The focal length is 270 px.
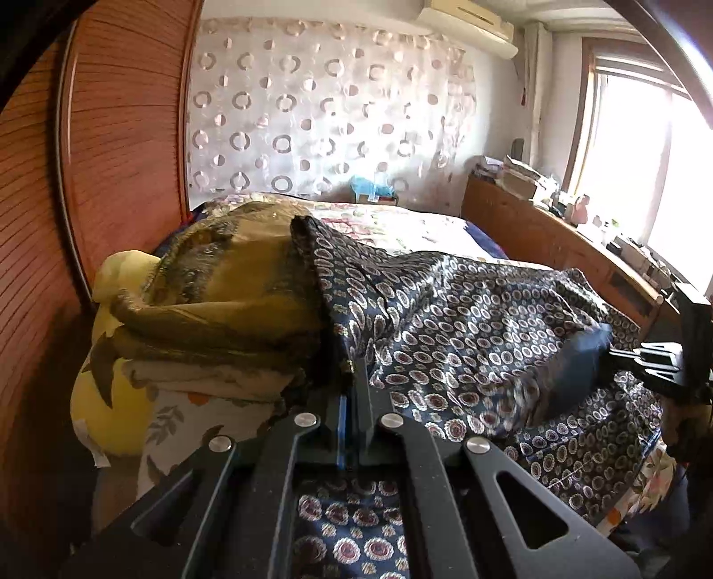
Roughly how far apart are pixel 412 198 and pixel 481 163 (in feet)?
2.19

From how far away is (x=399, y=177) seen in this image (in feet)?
6.29

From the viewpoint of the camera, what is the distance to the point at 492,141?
1.78 meters

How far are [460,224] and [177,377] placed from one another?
1.52 meters

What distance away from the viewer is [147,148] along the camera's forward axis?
0.58m

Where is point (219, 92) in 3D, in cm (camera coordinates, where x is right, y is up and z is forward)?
(-88.5, 138.4, 128.9)

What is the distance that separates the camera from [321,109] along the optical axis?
1530 millimetres

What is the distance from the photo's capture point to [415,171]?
1.90 metres

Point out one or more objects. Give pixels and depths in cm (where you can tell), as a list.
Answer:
- wooden headboard (112, 147)
- olive-gold cloth (223, 285): 20.4 cm

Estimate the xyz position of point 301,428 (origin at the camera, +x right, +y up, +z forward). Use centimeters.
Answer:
(-1.5, -3.9, 7.4)

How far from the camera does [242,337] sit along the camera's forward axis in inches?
6.50

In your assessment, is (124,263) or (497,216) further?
(497,216)

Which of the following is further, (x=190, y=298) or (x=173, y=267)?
(x=173, y=267)

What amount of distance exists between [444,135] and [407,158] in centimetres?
35.8

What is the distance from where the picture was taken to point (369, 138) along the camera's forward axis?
1706mm

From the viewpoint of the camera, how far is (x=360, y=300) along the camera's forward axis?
6.18 inches

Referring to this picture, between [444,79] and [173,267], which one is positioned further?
[444,79]

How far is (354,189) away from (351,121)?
0.51 metres
